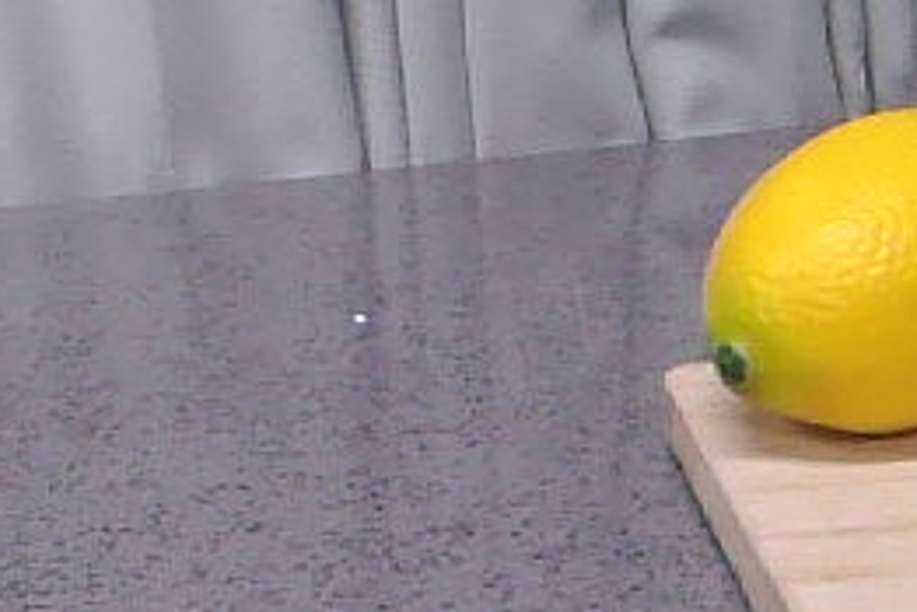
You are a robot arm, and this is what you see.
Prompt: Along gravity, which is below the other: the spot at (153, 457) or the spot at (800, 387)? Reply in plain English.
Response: It's the spot at (153, 457).

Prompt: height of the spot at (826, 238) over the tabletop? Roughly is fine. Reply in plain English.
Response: Its height is 3 in.

